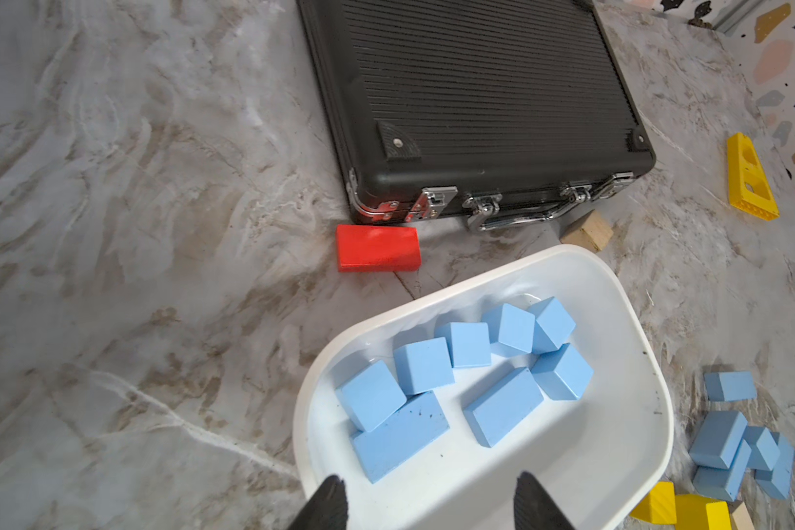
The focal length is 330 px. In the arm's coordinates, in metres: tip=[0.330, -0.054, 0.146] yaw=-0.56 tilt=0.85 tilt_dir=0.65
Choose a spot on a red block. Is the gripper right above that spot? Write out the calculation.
Red block: at (374, 248)
Going straight down, the gripper lands at: (360, 449)
Error right in the image ~ 0.001 m
Error up in the image ~ 0.125 m
Image right, in the arm's axes = (cos(yaw), sin(yaw)) = (cos(-0.56), sin(-0.56)) = (0.847, -0.531)
Image up, in the arm's axes = (-sin(yaw), cos(yaw)) = (0.531, 0.847)
Move = error right * image right + error up * image up = 0.001 * (0.847, -0.531) + 0.125 * (0.531, 0.847) = (0.067, 0.105) m
Target = tip + move = (0.330, -0.054) + (0.067, 0.105) = (0.397, 0.051) m
Distance to move = sqrt(0.067**2 + 0.105**2) = 0.125 m
Lined up (within 0.02 m)? 0.125 >= 0.02, so no
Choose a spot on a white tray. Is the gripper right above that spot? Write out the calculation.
White tray: at (429, 529)
Going straight down, the gripper lands at: (360, 449)
Error right in the image ~ 0.052 m
Error up in the image ~ -0.049 m
Image right, in the arm's axes = (cos(yaw), sin(yaw)) = (cos(-0.56), sin(-0.56)) = (0.847, -0.531)
Image up, in the arm's axes = (-sin(yaw), cos(yaw)) = (0.531, 0.847)
Move = error right * image right + error up * image up = 0.052 * (0.847, -0.531) + (-0.049) * (0.531, 0.847) = (0.018, -0.069) m
Target = tip + move = (0.330, -0.054) + (0.018, -0.069) = (0.348, -0.123) m
Distance to move = sqrt(0.018**2 + (-0.069)**2) = 0.071 m
Lined up (within 0.02 m)? 0.071 >= 0.02, so no
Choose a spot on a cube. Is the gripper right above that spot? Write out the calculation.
Cube: at (562, 372)
Going straight down, the gripper lands at: (360, 449)
Error right in the image ~ 0.150 m
Error up in the image ~ 0.047 m
Image right, in the arm's axes = (cos(yaw), sin(yaw)) = (cos(-0.56), sin(-0.56)) = (0.847, -0.531)
Image up, in the arm's axes = (-sin(yaw), cos(yaw)) = (0.531, 0.847)
Move = error right * image right + error up * image up = 0.150 * (0.847, -0.531) + 0.047 * (0.531, 0.847) = (0.152, -0.040) m
Target = tip + move = (0.330, -0.054) + (0.152, -0.040) = (0.482, -0.094) m
Distance to move = sqrt(0.152**2 + (-0.040)**2) = 0.157 m
Lined up (within 0.02 m)? 0.157 >= 0.02, so no
